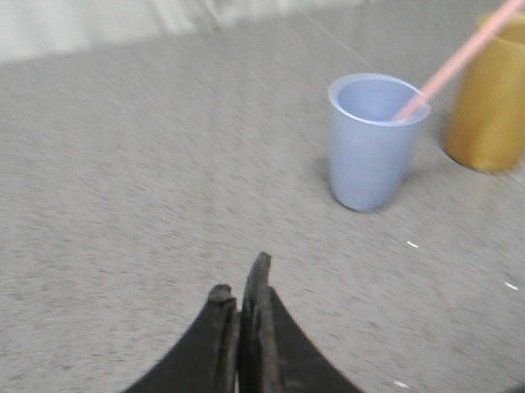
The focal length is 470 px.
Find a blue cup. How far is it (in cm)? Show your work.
Position in the image: (371, 145)
Edges: (378, 74), (381, 205)
Apparent span = sqrt((381 - 378)**2 + (205 - 74)**2) = 131 px
Real span ~ 11.7 cm
Distance = focal length * real span / apparent span = 470 * 11.7 / 131 = 42.0 cm
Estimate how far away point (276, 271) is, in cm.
40.0
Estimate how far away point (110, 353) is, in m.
0.34
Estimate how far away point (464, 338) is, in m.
0.35
